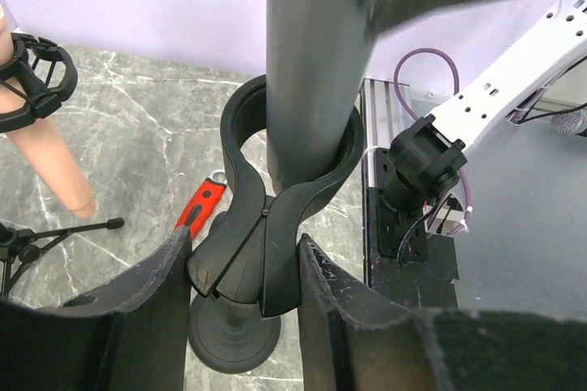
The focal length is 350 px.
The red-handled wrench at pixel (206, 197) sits 359 millimeters from the gripper's fingertips.
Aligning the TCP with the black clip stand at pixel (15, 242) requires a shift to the left.
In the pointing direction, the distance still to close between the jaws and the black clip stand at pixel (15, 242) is 119 millimeters.
